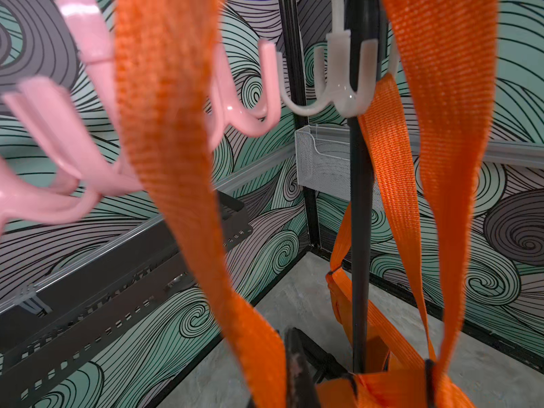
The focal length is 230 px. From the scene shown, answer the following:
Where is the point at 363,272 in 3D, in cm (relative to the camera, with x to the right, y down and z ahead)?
(11.4, 8.0, 27.5)

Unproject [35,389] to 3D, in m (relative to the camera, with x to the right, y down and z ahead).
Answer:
(-0.295, 0.217, 0.295)

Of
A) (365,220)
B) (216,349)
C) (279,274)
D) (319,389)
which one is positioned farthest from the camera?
(279,274)

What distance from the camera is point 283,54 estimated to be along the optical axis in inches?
24.42

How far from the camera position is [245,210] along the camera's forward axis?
1.471 feet

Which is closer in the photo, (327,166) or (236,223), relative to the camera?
(236,223)

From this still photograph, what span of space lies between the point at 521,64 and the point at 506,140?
0.112 meters

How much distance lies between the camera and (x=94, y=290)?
0.420 metres

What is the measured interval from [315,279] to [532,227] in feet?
1.754

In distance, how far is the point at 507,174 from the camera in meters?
0.405

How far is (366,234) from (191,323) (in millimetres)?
573

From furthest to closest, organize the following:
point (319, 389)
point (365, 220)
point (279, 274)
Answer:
point (279, 274), point (365, 220), point (319, 389)

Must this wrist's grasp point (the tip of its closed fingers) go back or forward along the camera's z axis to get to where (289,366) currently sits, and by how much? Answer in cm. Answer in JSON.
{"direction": "back", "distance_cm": 2.5}

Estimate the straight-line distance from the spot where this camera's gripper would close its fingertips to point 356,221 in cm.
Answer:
17.2

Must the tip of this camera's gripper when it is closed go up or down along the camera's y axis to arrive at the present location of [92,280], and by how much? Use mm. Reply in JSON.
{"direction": "down", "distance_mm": 73}

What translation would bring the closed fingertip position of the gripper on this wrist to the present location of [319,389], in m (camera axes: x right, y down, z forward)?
(0.023, 0.051, 0.038)

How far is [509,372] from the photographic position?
1.489 feet

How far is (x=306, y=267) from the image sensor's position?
2.666 feet

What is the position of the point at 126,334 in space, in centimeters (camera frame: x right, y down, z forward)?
(-32.2, 27.2, 52.1)

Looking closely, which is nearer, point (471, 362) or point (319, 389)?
point (319, 389)

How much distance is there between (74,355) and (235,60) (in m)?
0.570

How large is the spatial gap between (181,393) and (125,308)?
38.1 cm

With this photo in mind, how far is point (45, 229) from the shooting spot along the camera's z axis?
388mm

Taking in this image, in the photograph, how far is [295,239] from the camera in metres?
0.859

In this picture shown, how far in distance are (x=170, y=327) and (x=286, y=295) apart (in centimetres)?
33.8

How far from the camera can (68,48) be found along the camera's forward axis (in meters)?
0.356

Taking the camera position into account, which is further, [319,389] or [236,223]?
[236,223]
